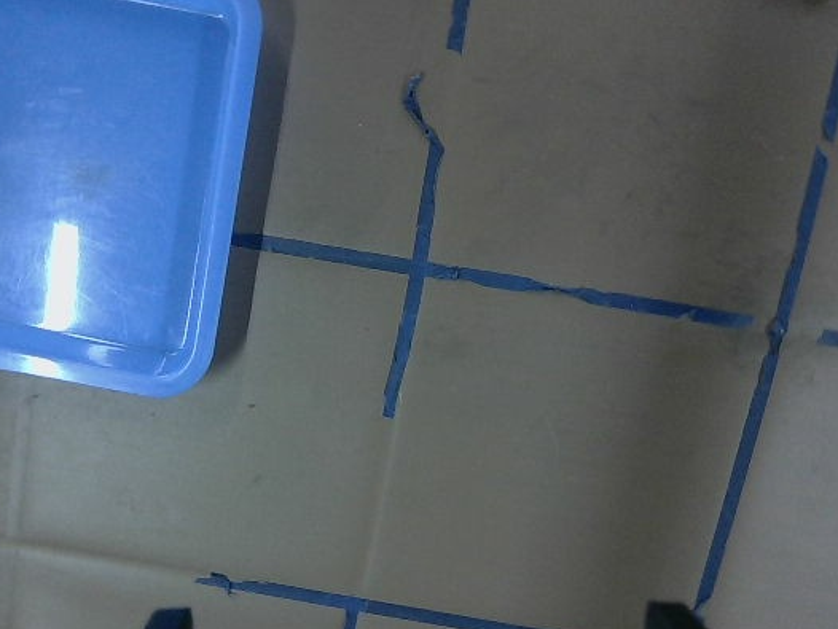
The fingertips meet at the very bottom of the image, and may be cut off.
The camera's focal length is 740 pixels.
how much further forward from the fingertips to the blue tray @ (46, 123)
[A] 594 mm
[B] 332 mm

B

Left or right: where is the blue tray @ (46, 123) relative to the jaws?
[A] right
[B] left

B

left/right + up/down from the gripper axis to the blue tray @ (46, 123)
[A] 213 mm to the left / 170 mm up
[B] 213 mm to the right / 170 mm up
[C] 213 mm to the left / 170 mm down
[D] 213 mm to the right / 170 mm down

A

